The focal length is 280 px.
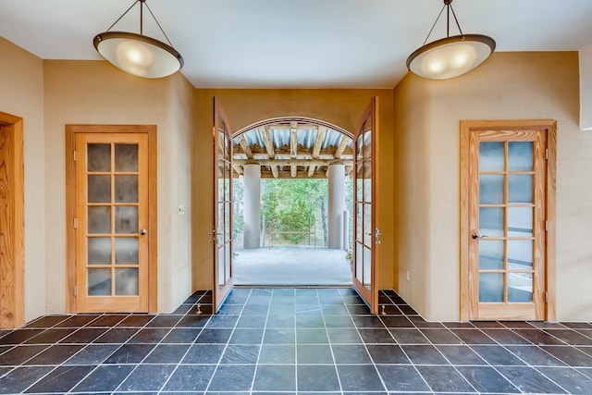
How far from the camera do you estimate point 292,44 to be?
2.76 metres

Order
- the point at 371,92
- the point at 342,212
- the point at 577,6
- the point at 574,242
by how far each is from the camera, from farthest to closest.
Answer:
the point at 342,212, the point at 371,92, the point at 574,242, the point at 577,6

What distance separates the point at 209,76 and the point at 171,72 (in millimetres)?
1217

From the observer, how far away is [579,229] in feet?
9.48

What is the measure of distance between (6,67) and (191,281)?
9.75 feet

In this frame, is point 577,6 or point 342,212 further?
point 342,212

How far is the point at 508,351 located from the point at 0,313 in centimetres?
472

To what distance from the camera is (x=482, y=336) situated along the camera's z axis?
8.58 feet

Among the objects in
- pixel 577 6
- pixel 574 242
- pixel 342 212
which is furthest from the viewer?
pixel 342 212

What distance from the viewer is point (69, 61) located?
10.2ft

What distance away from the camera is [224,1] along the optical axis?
2.15 meters

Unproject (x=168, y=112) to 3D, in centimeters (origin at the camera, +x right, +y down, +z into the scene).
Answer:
(-143, -95, 313)

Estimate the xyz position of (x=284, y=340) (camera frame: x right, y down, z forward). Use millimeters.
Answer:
(-105, 1297, 2521)

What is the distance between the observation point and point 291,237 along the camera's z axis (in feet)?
35.1

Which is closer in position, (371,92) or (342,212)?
(371,92)

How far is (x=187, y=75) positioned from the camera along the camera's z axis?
3455 mm

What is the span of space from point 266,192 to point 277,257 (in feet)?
18.5

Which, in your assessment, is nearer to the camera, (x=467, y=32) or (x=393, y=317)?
(x=467, y=32)

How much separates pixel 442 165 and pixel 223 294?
2923mm

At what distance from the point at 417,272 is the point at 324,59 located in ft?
8.53

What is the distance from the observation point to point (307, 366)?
7.01ft

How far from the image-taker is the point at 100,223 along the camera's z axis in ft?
10.3

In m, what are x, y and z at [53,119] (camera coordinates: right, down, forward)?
(-2.68, -0.86, 3.08)
